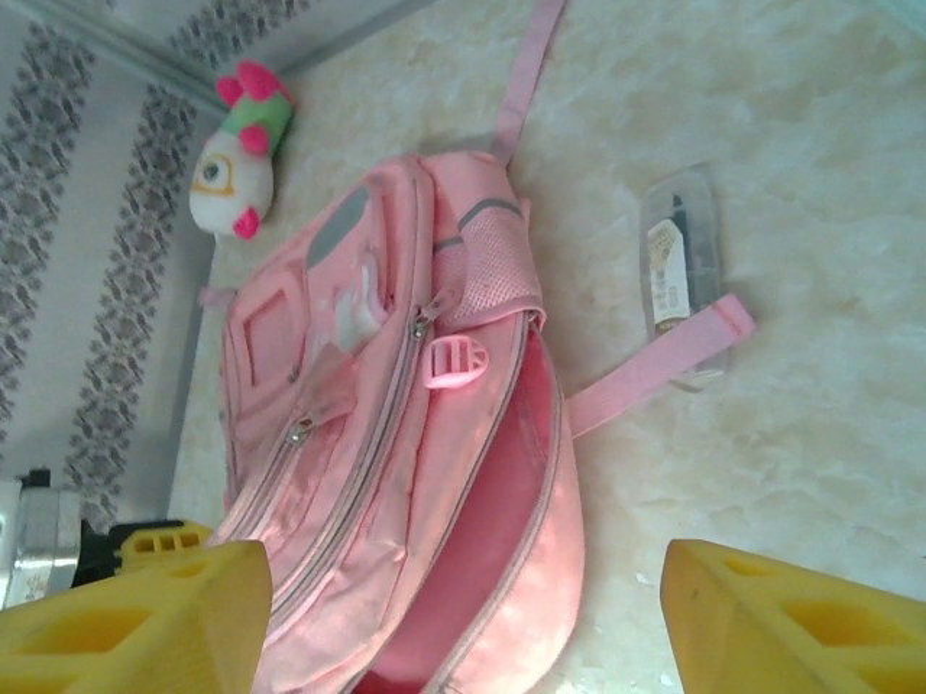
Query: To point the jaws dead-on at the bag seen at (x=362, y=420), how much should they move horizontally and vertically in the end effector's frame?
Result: left 5.6 cm, down 10.1 cm
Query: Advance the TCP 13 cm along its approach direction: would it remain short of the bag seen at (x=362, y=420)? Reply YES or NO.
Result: YES
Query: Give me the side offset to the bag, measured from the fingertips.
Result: left 5.6 cm
